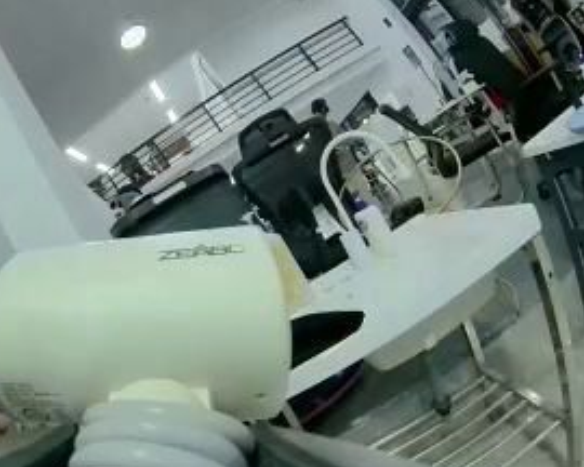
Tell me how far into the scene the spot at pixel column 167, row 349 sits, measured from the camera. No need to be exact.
9 cm
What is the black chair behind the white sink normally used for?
Sitting on
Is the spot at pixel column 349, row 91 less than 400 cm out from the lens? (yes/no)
no
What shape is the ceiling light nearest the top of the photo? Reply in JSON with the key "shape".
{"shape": "round"}
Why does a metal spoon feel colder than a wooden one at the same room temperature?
Metal conducts heat away from your hand faster than wood does.
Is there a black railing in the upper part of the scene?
Yes, there is.
